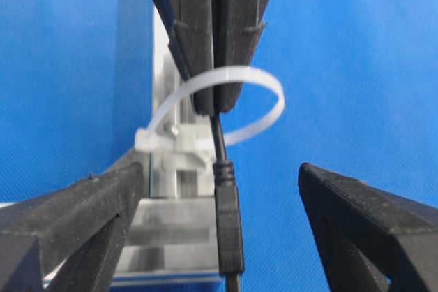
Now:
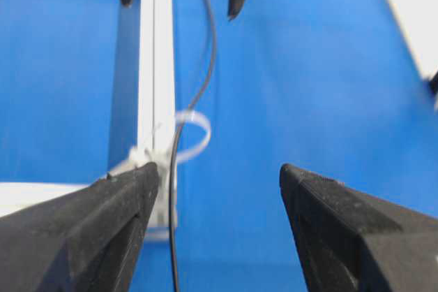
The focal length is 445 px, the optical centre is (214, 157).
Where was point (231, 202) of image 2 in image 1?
hidden
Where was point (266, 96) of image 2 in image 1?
[370, 6]
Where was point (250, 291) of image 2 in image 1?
out of view
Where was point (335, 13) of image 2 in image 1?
out of view
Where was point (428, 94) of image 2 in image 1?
out of view
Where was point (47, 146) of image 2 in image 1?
[14, 117]
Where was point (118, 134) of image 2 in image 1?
[127, 88]
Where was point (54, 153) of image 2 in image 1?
[26, 128]
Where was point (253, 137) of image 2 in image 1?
[351, 79]
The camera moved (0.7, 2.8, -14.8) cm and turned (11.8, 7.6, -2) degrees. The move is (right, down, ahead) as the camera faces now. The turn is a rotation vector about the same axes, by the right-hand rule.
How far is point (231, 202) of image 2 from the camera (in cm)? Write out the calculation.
Match in image 1: hidden, so can't triangulate
Depth ≈ 34.9 cm
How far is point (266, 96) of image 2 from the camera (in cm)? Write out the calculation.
Match in image 1: (370, 6)
Lens distortion: small
Without the rotation = (370, 6) rotated by (-11.8, -7.6, 2) degrees = (304, 110)
Parallax in x = 304 − 266 = 38 px
Pixels from centre = 304 − 214 = 90 px
Depth = (focal length × move right − pixels from centre × move ahead) / parallax = (445 × 0.7 − 90 × (-14.8)) / 38 = (311.5 − (-1332)) / 38 = 1643.5 / 38 = 43.2 cm
